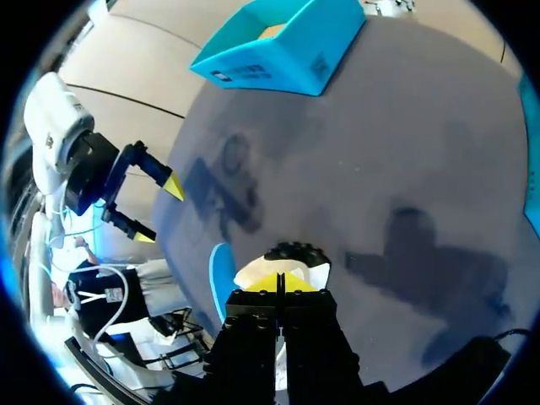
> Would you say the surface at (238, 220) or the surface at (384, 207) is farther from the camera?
the surface at (238, 220)
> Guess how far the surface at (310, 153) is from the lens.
about 266 millimetres
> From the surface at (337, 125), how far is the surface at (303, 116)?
about 68 millimetres
